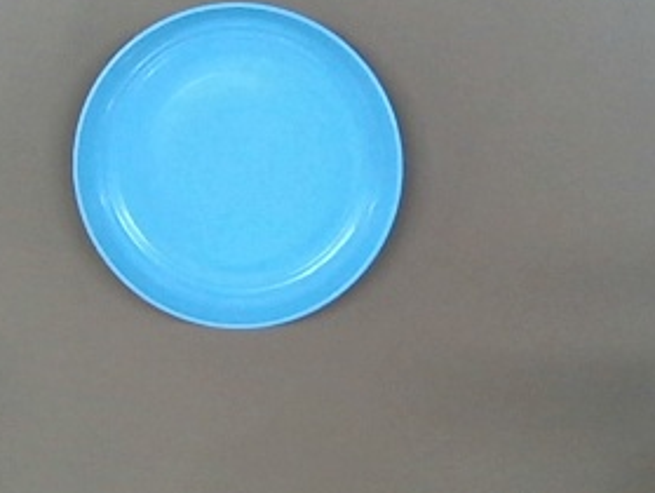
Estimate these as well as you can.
Prompt: Looking at this photo, what's the depth of the blue plate located at (238, 167) (cm)? (Use "not visible" if it's out of view.)
Response: 56.4 centimeters

Prompt: Could you estimate how far pixel (10, 393) is from the camera (cm)?
Response: 59.7 centimeters

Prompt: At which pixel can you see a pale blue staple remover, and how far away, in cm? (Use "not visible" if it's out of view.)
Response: not visible

